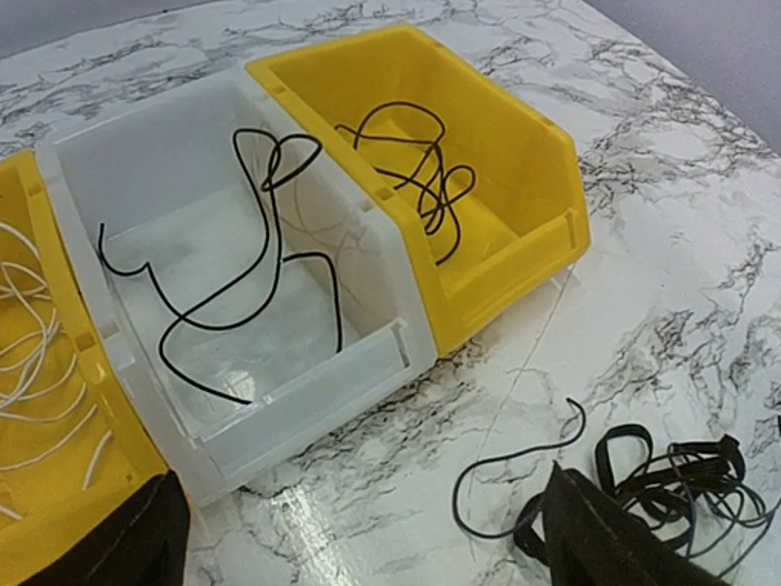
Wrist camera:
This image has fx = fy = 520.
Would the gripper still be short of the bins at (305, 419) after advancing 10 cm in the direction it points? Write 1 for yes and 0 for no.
0

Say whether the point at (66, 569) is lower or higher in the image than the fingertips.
The point at (66, 569) is lower in the image.

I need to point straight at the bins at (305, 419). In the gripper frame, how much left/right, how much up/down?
Shift 2.3 cm left and 5.8 cm down.

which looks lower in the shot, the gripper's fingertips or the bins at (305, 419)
In the shot, the gripper's fingertips appear lower than the bins at (305, 419).

